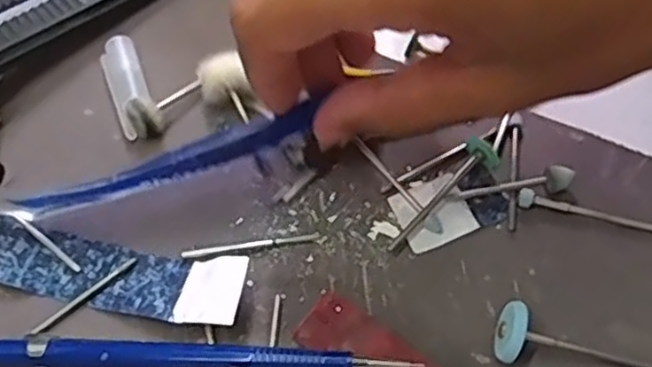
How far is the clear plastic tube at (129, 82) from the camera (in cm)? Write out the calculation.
Edge pixels: (107, 39), (139, 137)
Actual size ≈ 3.6 cm
Size in the image = √((139 - 107)² + (137 - 39)²) = 103 px
Focal length ≈ 700 px
Distance = focal length × actual size / size in the image = 700 × 3.6 / 103 = 24.5 cm
